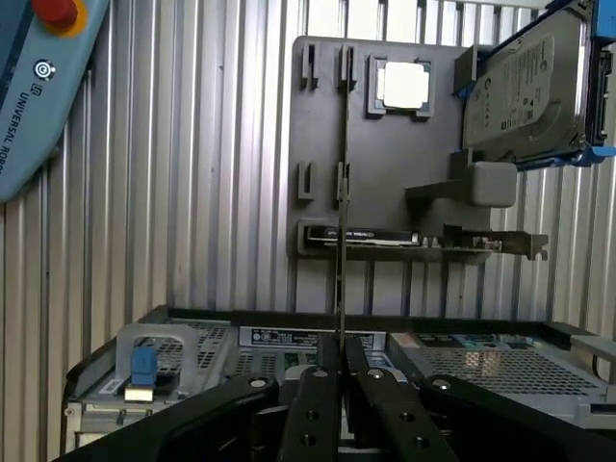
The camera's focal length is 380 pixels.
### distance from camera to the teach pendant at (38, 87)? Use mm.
316 mm.

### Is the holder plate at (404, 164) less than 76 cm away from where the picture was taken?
Yes.

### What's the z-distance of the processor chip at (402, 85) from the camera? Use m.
0.359 m.

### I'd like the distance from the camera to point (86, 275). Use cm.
36.4 cm.

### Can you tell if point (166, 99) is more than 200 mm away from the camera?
Yes.

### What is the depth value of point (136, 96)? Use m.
0.362 m.

